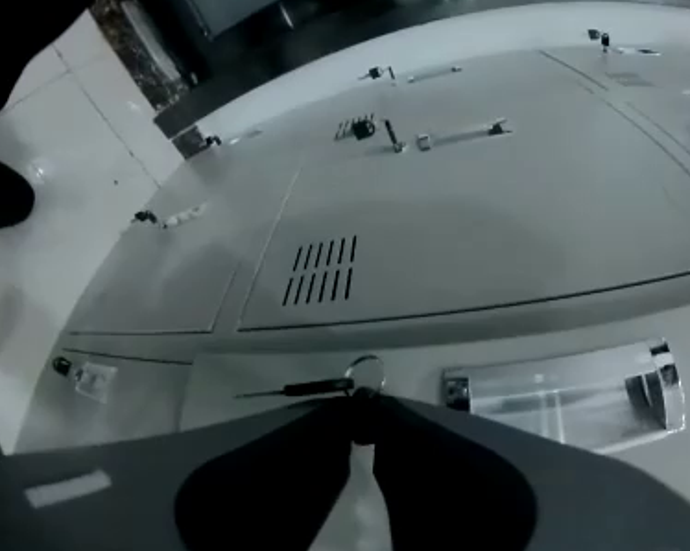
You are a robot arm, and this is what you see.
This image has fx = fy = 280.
quick q: the spot at pixel (563, 395) under 0.06 meters from the cam? Yes or no? no
how far between the spot at pixel (563, 395) and the spot at (366, 491)
A rough figure will do. 0.12 meters
Is the spot at (347, 290) farther from the camera than the spot at (593, 376), or is it the other way around? the spot at (347, 290)
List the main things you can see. Gripper fingers, a small dark tool with a ring, a clear object with dark ends, a pale panel with slots, small fittings, floor tiles
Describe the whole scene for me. A gripper with two dark fingers reaches toward a small dark tool with a ring at its end, near the edge of a pale surface. A clear, shiny object with dark ends lies to the right, and several small fittings are scattered over a big pale panel with dark slots. Light floor tiles show at the left, and the image looks almost colorless.
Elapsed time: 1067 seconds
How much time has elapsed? 1067 seconds
Checking: how far is the spot at (366, 491) from my camera right now? A rough figure will do. 0.13 meters
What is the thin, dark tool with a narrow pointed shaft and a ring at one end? It looks like a small screwdriver.
